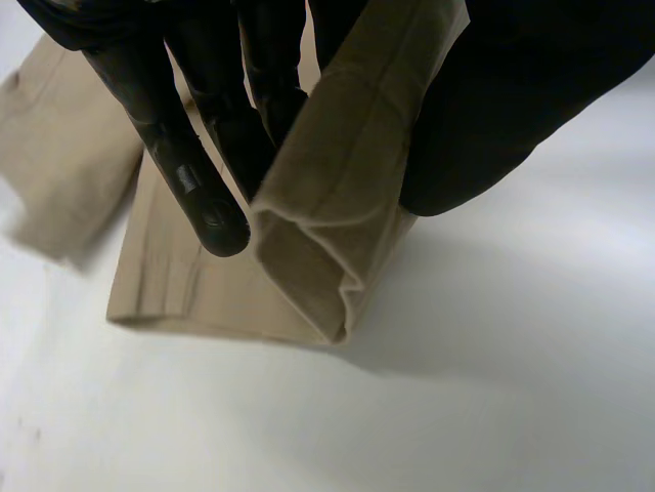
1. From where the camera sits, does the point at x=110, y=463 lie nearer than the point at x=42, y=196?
yes
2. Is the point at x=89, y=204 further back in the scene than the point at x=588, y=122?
yes
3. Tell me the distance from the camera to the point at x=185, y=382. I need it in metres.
~0.250 meters
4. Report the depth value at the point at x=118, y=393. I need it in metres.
~0.260 meters
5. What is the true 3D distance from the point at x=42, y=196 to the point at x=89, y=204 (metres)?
~0.054 meters
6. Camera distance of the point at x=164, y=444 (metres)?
~0.240 meters
